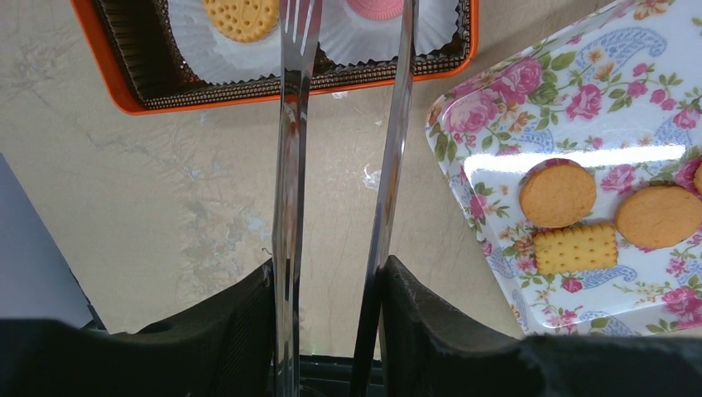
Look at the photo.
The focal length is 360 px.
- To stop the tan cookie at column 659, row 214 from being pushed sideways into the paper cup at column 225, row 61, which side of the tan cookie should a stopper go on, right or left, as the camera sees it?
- left
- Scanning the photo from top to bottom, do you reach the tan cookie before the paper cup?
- no
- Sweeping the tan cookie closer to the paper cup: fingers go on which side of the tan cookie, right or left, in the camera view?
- right
